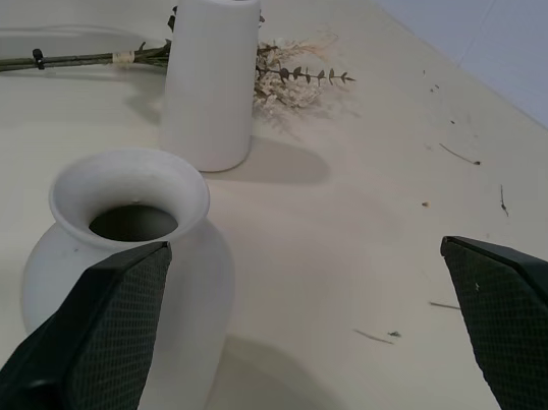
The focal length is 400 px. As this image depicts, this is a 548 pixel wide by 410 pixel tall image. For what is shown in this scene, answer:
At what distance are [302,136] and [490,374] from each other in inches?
14.06

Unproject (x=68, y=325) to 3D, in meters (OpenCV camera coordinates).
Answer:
(-0.033, 0.019, 0.063)

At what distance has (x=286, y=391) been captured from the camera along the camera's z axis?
214 millimetres

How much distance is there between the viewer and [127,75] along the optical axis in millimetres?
425

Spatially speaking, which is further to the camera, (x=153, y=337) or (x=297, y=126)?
(x=297, y=126)

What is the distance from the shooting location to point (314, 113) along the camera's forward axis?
1.512ft

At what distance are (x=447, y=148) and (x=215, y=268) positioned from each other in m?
0.42

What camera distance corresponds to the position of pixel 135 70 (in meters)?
0.43

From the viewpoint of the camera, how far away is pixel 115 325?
70 millimetres

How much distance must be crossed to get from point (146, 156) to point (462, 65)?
75.3 cm

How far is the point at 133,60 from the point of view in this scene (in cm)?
39.9

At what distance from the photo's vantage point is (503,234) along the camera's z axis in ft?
1.24

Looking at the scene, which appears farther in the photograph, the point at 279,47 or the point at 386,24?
the point at 386,24

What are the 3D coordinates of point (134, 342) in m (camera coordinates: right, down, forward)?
(-0.028, 0.027, 0.078)

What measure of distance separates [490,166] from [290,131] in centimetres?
25.5

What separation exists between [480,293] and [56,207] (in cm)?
12.0

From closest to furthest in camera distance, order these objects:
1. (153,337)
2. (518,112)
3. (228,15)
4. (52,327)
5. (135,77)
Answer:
(52,327), (153,337), (228,15), (135,77), (518,112)

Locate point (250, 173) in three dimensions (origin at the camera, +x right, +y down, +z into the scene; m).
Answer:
(-0.022, -0.028, 0.358)

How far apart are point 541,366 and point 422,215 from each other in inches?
12.58

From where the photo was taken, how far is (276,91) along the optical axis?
0.45 metres

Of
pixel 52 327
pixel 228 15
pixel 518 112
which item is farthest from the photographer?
pixel 518 112

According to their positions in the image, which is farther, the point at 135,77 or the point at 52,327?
the point at 135,77

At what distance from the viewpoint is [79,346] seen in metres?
0.06
